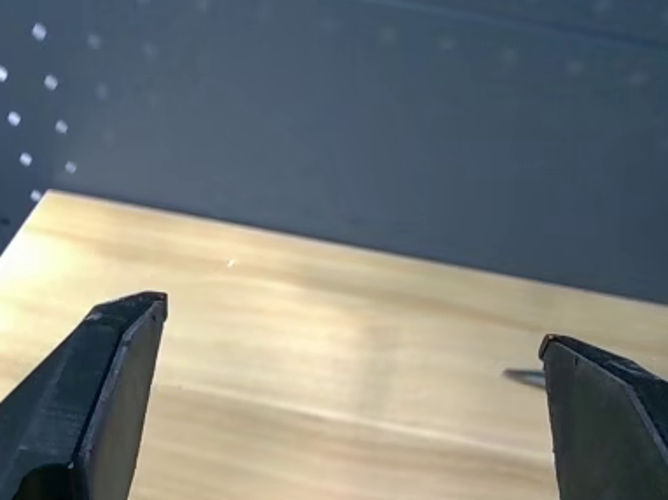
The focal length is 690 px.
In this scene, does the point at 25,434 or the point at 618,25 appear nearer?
the point at 25,434

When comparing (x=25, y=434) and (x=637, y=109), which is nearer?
(x=25, y=434)

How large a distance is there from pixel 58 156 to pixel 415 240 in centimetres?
17.7

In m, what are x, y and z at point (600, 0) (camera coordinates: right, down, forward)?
(0.092, -0.086, 0.248)

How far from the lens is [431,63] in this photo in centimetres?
27.4

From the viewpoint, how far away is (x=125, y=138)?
0.321 metres

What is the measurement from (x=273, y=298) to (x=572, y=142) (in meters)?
0.143

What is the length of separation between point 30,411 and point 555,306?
26.6cm

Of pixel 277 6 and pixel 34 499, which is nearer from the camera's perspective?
pixel 34 499

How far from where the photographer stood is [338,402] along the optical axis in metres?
0.272

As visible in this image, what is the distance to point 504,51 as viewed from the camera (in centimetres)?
26.6

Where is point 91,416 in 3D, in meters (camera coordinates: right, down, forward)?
(-0.030, 0.020, 0.082)

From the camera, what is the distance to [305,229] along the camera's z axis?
1.122ft

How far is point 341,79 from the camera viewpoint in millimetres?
284

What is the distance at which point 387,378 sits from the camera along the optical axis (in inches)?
11.06

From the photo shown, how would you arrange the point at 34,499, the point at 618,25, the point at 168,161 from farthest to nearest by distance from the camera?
1. the point at 168,161
2. the point at 618,25
3. the point at 34,499

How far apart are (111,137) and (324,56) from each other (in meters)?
0.111

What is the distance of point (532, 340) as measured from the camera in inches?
11.67

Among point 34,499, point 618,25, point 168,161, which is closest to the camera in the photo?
point 34,499

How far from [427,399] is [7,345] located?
0.588ft

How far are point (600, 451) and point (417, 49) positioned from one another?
20.1cm

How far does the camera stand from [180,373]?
281 mm

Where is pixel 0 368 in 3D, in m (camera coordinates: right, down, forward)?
(-0.140, 0.050, 0.281)
